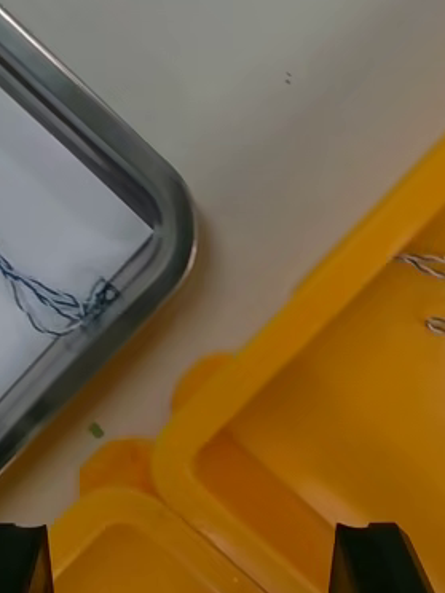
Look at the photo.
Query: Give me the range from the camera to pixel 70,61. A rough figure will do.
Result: It's 27cm away.
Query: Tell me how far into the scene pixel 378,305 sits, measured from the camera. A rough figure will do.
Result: I'd estimate 31cm.
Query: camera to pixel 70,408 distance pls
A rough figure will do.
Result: 31cm.
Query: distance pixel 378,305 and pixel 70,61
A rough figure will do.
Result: 18cm or so.
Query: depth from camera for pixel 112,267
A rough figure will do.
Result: It's roughly 29cm from the lens.
